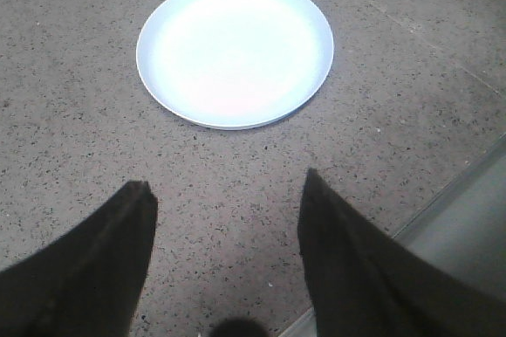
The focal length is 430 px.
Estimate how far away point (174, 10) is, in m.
0.437
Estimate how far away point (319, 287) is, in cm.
10.4
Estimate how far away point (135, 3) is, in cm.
46.4
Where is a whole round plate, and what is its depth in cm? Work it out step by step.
Pixel: (235, 51)
Edges: (136, 53), (332, 53)
Span in the image = 332 - 136 = 196 px
True span ~ 18.1 cm
Depth = focal length * true span / span in the image = 430 * 18.1 / 196 = 39.7 cm
